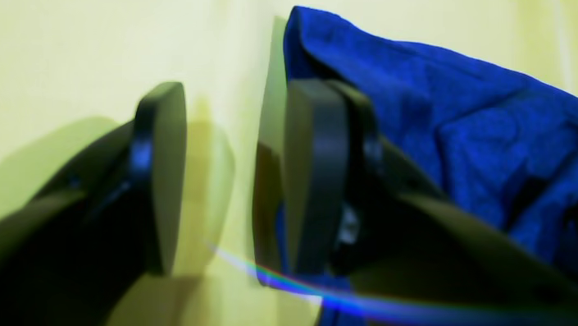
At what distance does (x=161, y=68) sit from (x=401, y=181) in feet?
0.295

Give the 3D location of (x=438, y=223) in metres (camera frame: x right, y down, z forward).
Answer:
(0.024, 0.010, 0.074)

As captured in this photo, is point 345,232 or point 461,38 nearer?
point 345,232

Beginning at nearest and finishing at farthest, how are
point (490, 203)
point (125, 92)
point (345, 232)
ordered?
point (345, 232)
point (125, 92)
point (490, 203)

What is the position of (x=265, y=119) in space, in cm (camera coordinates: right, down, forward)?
(-0.9, -1.6, 15.9)

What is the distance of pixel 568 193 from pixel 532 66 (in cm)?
6.9

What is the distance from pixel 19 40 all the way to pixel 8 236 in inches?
3.11

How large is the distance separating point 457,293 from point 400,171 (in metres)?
0.026

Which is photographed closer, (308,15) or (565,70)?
(308,15)

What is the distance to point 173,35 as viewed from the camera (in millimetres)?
144

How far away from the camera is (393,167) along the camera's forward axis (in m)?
0.089

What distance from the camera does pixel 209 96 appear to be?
0.488 ft

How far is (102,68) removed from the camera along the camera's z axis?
0.431ft

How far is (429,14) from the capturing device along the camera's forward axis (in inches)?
8.11

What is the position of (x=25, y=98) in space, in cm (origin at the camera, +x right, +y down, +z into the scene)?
(-7.5, -1.8, 12.0)

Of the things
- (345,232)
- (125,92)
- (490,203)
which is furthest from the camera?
(490,203)

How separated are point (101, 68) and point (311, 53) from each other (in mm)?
73

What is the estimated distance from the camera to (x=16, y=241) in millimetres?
65

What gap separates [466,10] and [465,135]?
7.0cm

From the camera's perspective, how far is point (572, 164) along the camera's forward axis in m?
0.229

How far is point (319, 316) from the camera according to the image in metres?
0.166

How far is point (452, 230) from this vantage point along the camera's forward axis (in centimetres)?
7.3
